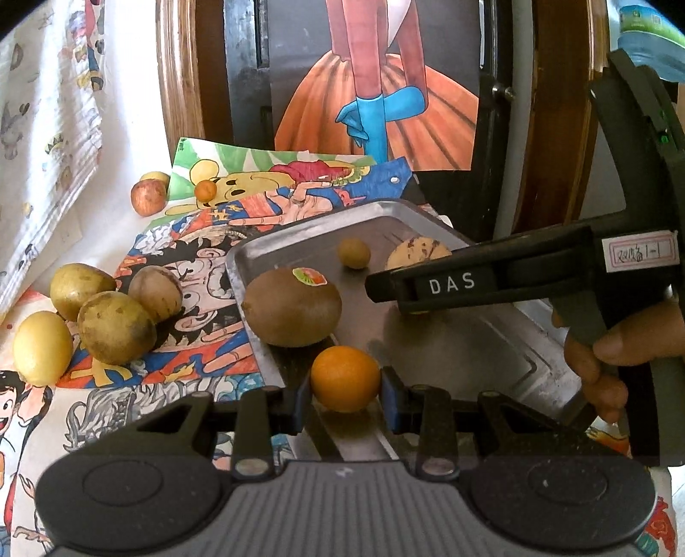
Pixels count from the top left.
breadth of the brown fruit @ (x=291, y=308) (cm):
6.0
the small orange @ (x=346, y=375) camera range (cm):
13.0
